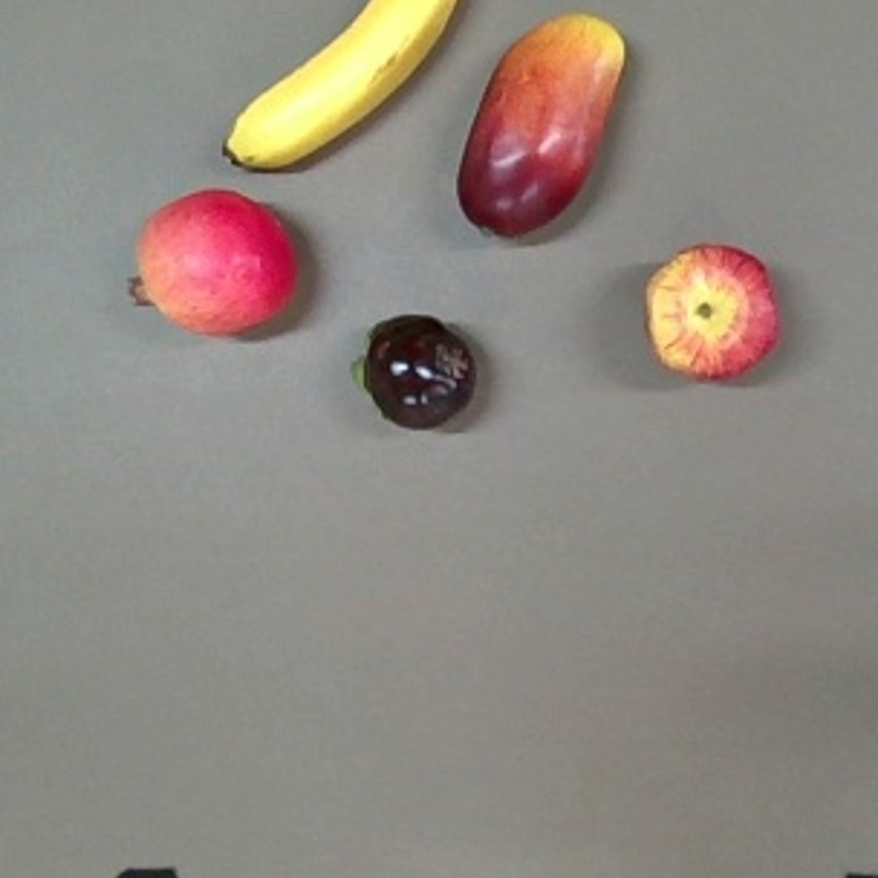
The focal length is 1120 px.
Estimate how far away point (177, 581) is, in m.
0.65
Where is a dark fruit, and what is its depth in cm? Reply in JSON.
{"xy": [414, 368], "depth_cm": 58.1}
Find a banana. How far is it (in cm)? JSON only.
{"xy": [330, 93], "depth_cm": 58.4}
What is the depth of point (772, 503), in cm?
63.1
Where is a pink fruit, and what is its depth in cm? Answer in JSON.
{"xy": [215, 258], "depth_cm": 56.6}
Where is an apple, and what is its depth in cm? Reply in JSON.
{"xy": [709, 296], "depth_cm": 55.8}
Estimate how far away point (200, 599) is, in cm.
65.3
